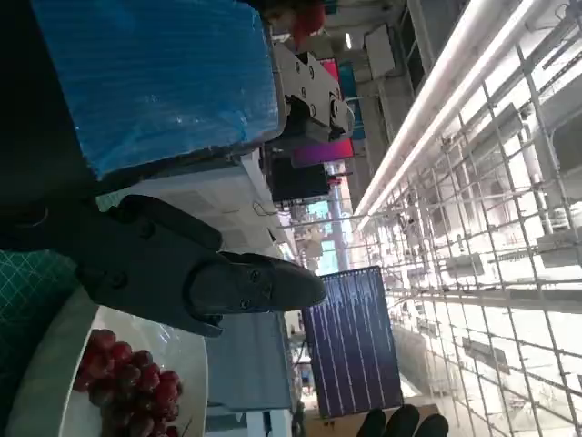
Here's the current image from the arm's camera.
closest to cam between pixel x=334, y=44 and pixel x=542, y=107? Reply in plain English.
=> The closer one is pixel x=542, y=107.
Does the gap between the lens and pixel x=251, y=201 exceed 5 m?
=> no
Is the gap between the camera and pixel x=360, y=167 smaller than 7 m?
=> yes
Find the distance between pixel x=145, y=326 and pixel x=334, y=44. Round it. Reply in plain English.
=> approx 5.5 m
